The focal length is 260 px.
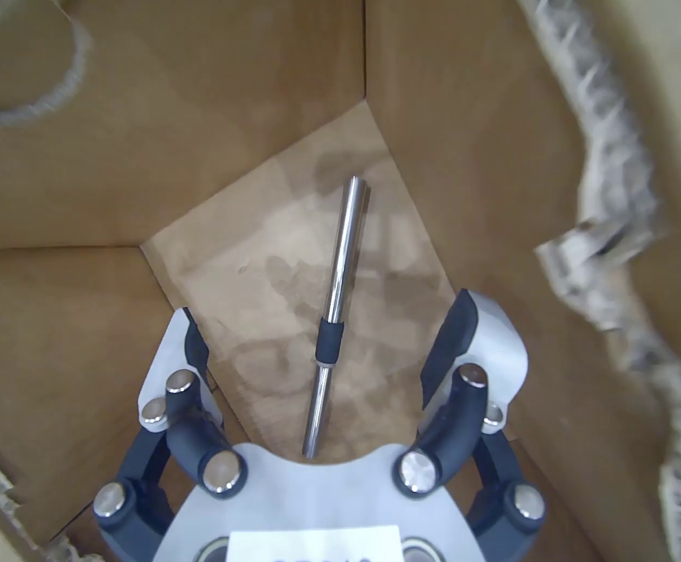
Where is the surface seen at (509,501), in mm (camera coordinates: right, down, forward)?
(44, 57, 65)

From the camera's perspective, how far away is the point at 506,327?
8.6cm

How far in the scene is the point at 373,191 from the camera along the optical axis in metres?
0.201

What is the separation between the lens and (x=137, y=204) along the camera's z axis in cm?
16.3

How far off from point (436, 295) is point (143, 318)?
23.1 cm

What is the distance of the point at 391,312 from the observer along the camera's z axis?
0.700 ft

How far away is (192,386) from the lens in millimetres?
78

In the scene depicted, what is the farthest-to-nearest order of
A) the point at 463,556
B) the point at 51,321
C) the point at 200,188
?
the point at 200,188 > the point at 51,321 > the point at 463,556

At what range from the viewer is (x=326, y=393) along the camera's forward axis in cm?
21.8

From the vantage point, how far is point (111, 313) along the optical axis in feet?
0.587

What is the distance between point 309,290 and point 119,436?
15.4 centimetres

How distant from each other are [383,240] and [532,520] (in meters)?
0.171

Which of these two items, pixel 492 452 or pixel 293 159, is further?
pixel 293 159

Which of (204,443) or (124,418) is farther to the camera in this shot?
(124,418)

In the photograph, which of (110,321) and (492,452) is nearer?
(492,452)

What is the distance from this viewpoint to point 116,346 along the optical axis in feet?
0.567

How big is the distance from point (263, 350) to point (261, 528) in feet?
0.599

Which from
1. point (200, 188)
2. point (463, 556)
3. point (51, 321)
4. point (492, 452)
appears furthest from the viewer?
point (200, 188)

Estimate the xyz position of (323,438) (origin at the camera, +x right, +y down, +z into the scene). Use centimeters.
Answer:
(-1.5, 14.2, 23.4)

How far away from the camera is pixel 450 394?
0.238 ft

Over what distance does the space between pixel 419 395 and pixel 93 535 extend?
222mm

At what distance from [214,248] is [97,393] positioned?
124 millimetres

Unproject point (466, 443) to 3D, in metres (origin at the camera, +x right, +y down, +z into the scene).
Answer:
(0.030, 0.039, 0.063)
